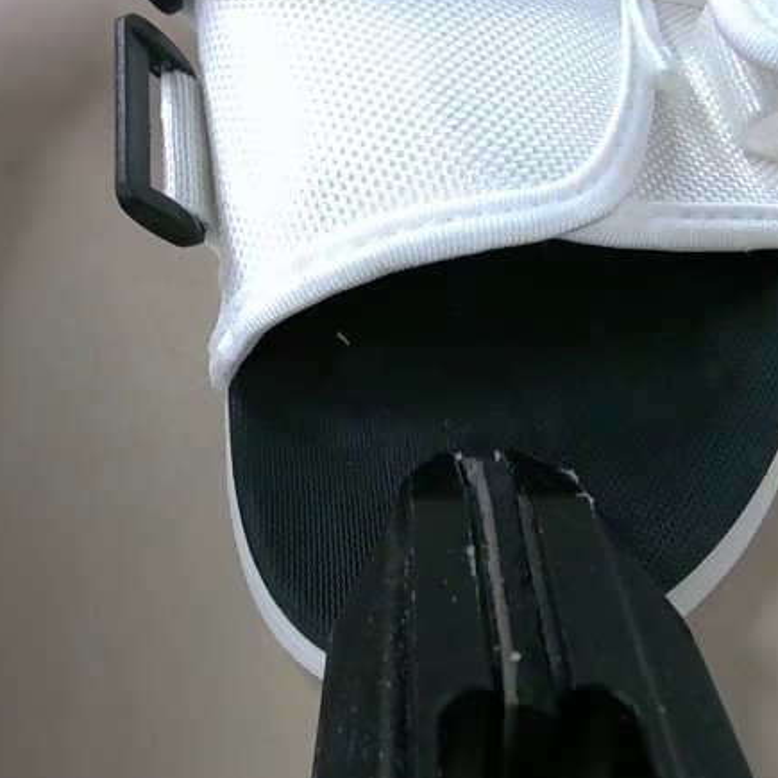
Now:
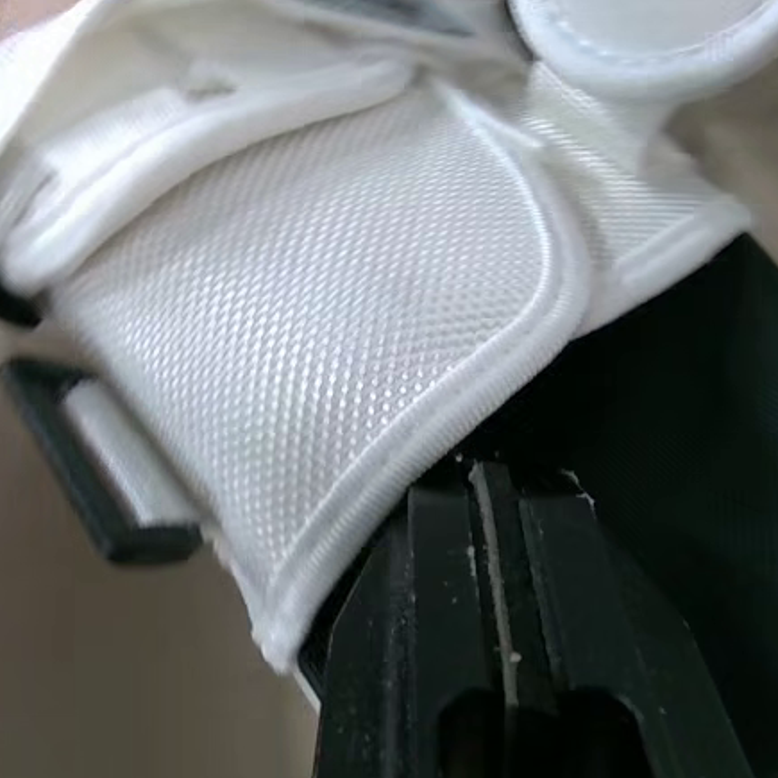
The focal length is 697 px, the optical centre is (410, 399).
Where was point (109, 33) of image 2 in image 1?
out of view
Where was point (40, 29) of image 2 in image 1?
out of view
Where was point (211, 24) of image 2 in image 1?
out of view
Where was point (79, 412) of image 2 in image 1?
moved
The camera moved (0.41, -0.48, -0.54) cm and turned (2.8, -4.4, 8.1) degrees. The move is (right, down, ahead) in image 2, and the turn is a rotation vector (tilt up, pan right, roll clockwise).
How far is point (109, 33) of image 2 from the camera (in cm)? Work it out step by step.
Match in image 1: out of view, so can't triangulate
Depth ≈ 11.3 cm
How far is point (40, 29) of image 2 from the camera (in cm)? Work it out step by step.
Match in image 1: out of view, so can't triangulate
Depth ≈ 11.6 cm
